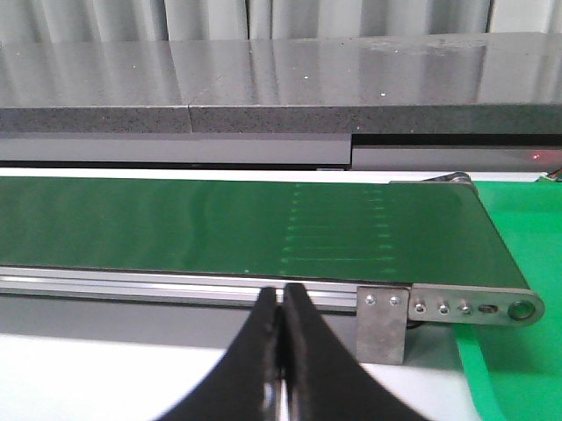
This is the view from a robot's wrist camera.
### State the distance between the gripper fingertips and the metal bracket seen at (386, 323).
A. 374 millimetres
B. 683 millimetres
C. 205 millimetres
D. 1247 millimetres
C

